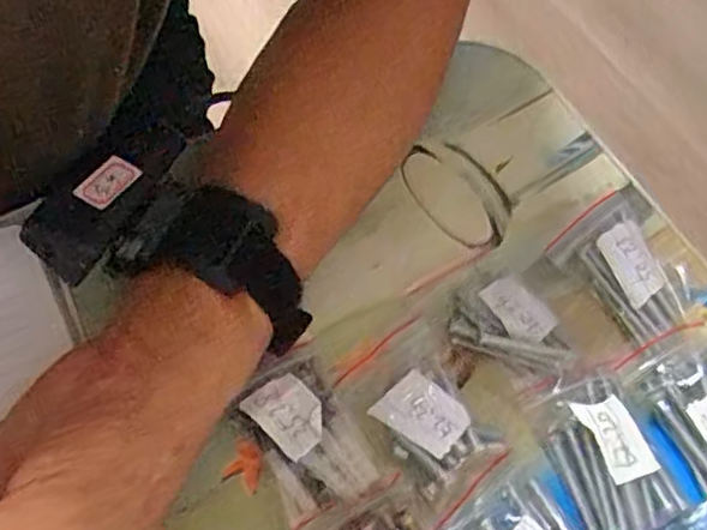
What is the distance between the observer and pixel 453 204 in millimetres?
335

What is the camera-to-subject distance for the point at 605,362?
0.956 ft

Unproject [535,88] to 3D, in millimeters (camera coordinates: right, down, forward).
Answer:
(92, -90, 367)

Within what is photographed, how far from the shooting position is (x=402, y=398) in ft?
0.911

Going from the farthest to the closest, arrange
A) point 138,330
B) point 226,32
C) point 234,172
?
point 226,32
point 234,172
point 138,330

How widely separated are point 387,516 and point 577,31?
1.046 meters

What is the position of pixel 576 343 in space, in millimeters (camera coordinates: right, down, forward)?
(91, 32, 295)

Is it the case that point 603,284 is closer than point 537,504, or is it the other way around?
point 537,504

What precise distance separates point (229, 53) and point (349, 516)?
1.877 feet

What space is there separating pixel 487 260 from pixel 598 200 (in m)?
0.059

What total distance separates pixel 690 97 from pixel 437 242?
0.857 meters

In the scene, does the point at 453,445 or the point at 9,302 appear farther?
the point at 9,302

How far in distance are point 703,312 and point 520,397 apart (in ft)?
0.294

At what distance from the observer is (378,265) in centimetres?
32.2

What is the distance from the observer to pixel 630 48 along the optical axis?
108.3cm

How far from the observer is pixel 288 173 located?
10.98 inches

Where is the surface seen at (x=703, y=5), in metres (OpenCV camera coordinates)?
(0.512, -0.379, 1.058)

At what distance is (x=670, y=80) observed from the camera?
104.7cm

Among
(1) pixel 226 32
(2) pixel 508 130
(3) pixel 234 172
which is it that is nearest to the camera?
(3) pixel 234 172

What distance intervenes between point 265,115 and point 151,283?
0.084m

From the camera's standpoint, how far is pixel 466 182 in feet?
1.124

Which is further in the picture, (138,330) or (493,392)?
(493,392)

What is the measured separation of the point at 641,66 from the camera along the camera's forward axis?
1.075 meters
